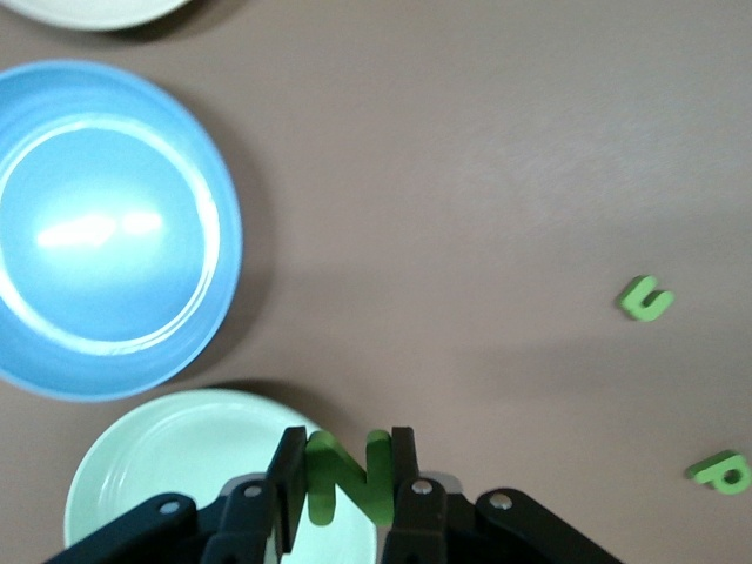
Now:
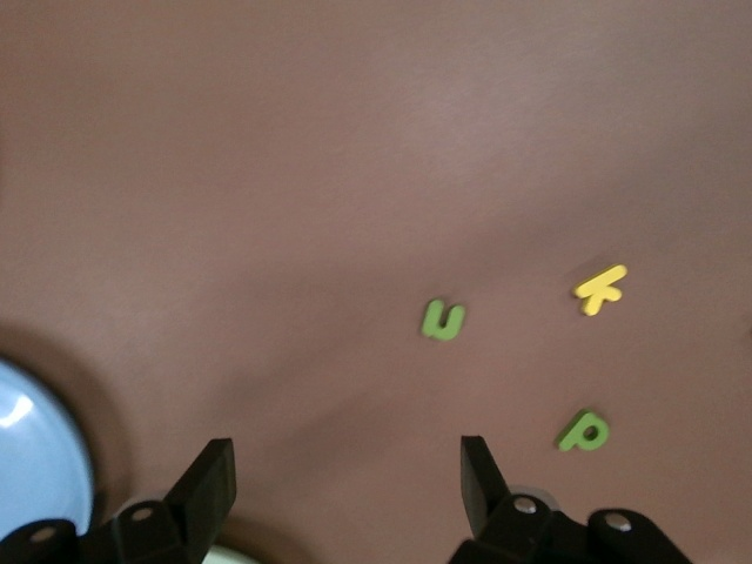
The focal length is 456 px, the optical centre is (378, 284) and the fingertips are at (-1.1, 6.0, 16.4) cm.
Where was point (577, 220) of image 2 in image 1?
out of view
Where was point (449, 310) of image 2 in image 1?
[659, 293]
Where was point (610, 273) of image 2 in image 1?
out of view
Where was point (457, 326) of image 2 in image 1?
[660, 310]
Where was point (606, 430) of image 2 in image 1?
[748, 480]
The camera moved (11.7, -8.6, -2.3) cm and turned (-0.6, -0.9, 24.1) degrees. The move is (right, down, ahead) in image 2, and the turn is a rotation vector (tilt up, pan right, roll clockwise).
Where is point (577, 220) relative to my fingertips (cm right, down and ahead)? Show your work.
Match in image 1: out of view, so can't triangulate
Depth by eye ~ 29.4 cm
Right of the camera = (x - centre x) * depth / focal length = (577 - 378) * 29.4 / 456 = 12.8 cm
Down from the camera = (y - centre y) * depth / focal length = (220 - 284) * 29.4 / 456 = -4.1 cm
Offset = (right, down, depth) - fingertips = (12.8, -4.1, 29.4) - (-1.1, 6.0, 16.4) = (13.9, -10.1, 13.0) cm
If I closed now, would that point be between the fingertips? no
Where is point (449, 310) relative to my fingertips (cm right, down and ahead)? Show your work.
Match in image 1: (659, 293)
Lens distortion: small
With the camera's turn undone = (659, 293) rotated by (0.6, 0.9, -24.1) degrees = (647, 170)
Parallax in x = 647 - 449 = 198 px
Pixels from centre = 647 - 378 = 269 px
Depth = (focal length * move right - pixels from centre * move ahead) / parallax = (456 * 11.7 - 269 * (-2.3)) / 198 = (5335.2 - (-618.7)) / 198 = 5953.9 / 198 = 30.1 cm
Right of the camera = (x - centre x) * depth / focal length = (449 - 378) * 30.1 / 456 = 4.7 cm
Down from the camera = (y - centre y) * depth / focal length = (310 - 284) * 30.1 / 456 = 1.7 cm
Offset = (right, down, depth) - fingertips = (4.7, 1.7, 30.1) - (-1.1, 6.0, 16.4) = (5.8, -4.3, 13.7) cm
If I closed now, would that point be between the fingertips? no
